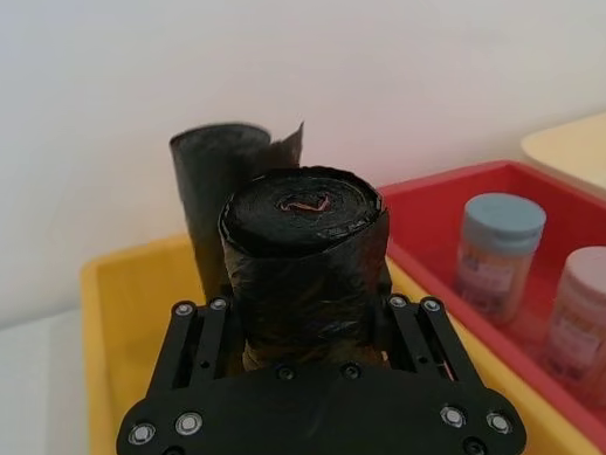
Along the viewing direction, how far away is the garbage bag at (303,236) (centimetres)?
14.0cm
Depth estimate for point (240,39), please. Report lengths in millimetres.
328mm
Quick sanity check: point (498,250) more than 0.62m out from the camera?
no
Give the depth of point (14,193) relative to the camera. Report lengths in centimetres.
32.4cm
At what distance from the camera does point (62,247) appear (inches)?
14.0in
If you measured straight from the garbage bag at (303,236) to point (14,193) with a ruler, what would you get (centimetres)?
27.8cm
